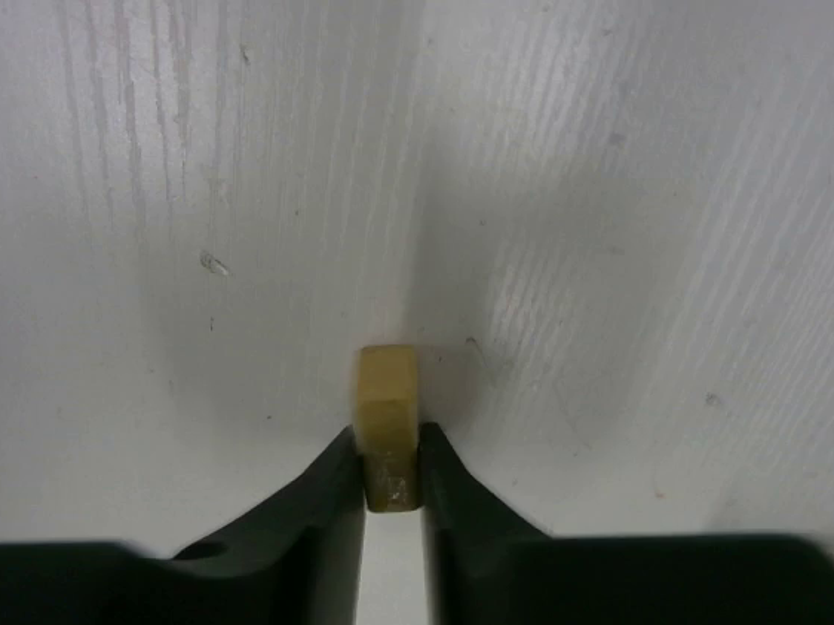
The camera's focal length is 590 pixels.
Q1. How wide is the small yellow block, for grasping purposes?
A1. 1.3 cm

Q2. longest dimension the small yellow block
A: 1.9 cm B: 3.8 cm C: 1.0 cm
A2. B

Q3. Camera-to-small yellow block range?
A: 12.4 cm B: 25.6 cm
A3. A

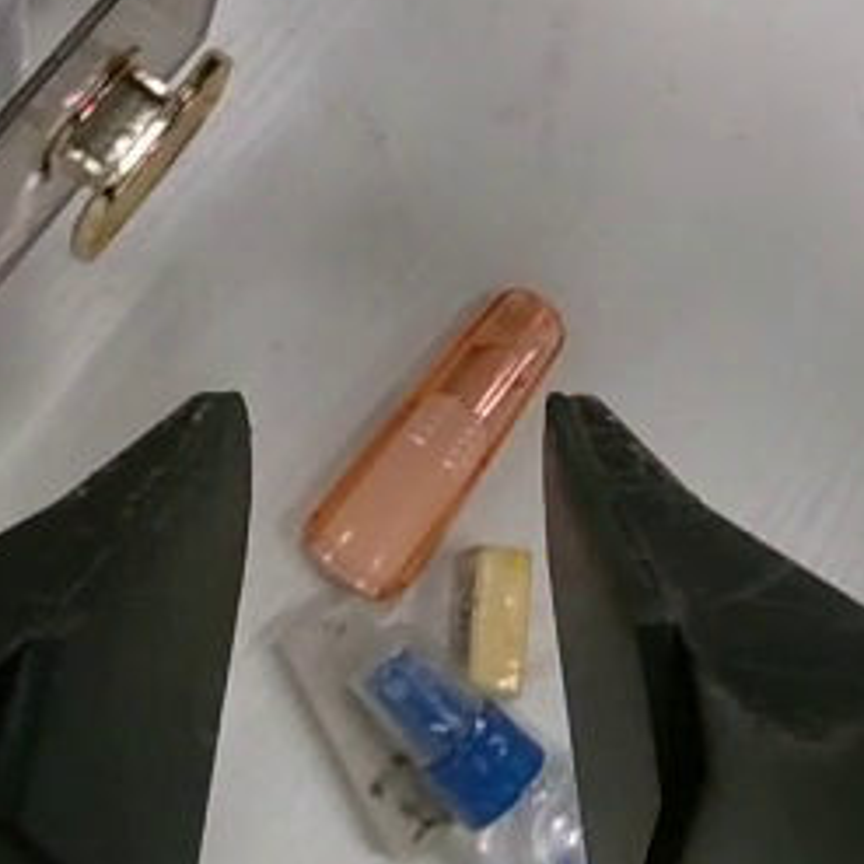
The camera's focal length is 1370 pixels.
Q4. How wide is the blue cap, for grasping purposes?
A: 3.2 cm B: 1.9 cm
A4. B

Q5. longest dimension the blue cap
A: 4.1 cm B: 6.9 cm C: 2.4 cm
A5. A

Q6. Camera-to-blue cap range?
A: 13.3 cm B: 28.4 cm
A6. B

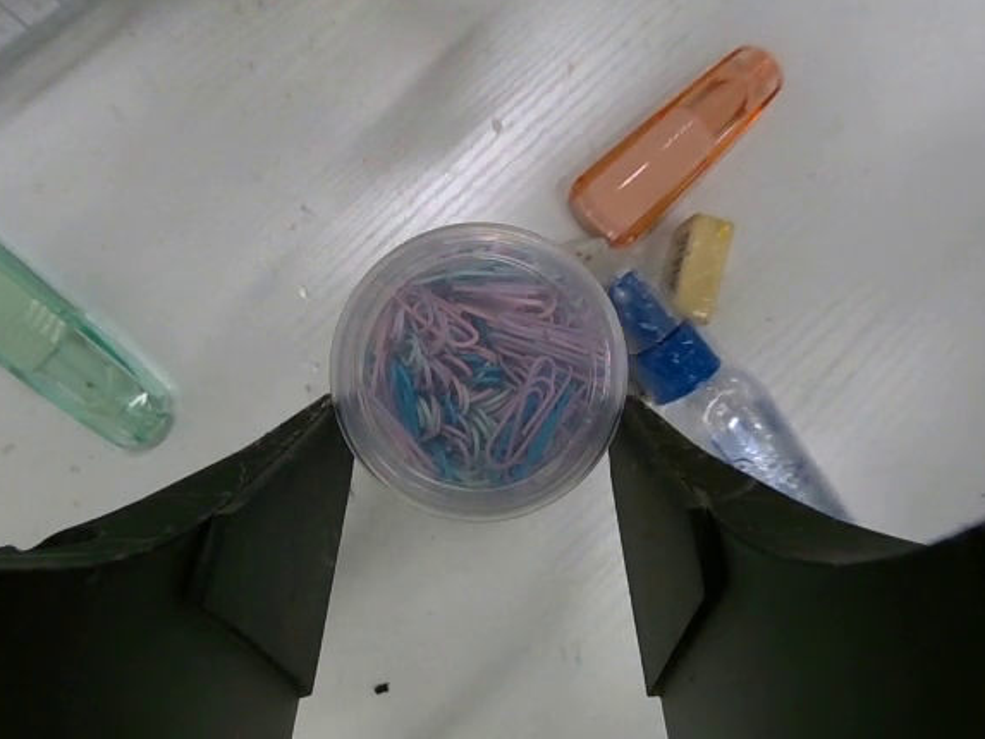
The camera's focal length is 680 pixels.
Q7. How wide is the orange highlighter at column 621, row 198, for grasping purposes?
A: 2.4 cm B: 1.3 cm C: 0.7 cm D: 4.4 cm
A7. A

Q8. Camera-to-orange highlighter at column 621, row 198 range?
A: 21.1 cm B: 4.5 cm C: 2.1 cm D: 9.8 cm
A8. A

